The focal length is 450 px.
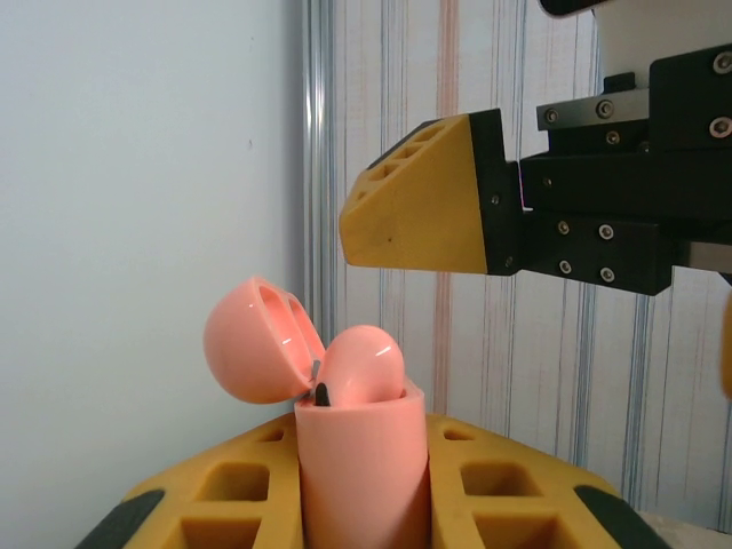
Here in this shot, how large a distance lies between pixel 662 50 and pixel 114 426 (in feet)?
2.262

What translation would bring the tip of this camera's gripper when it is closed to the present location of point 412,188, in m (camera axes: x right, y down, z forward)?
(0.015, -0.063, 0.056)

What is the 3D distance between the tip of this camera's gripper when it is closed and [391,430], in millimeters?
28

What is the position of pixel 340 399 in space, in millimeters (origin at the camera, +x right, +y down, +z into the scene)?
(-3, 20, 71)

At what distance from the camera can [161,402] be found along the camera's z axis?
26.22 inches

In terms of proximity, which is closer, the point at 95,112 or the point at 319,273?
the point at 95,112

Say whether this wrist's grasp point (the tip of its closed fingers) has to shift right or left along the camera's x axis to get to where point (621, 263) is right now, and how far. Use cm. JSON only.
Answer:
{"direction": "right", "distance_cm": 8.1}

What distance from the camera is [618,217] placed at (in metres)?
0.140

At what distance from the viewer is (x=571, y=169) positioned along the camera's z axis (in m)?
0.148

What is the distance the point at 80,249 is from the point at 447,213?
54.2 cm

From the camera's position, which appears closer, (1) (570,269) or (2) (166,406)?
(1) (570,269)

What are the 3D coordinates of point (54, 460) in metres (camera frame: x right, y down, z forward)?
(-0.372, 0.225, 0.536)

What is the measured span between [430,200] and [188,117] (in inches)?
24.82

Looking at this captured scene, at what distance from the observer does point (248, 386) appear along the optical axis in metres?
0.093

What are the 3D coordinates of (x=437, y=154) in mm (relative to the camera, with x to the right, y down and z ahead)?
(25, -40, 151)

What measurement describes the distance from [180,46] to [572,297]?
698 mm

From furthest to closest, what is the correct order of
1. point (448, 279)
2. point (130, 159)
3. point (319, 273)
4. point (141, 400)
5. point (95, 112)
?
point (319, 273) > point (448, 279) > point (141, 400) > point (130, 159) > point (95, 112)

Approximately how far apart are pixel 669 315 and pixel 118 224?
76.8 cm

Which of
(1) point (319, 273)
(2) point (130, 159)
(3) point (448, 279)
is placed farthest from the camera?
(1) point (319, 273)

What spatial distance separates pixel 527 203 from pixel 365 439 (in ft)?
0.422

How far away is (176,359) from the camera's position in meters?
0.687

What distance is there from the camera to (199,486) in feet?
0.219

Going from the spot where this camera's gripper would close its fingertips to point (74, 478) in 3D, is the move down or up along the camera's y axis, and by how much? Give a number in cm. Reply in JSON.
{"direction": "down", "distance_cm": 22.3}

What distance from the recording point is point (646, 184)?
129 millimetres

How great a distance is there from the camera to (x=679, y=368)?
0.628 metres

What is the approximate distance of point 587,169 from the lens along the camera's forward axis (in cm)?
14.3
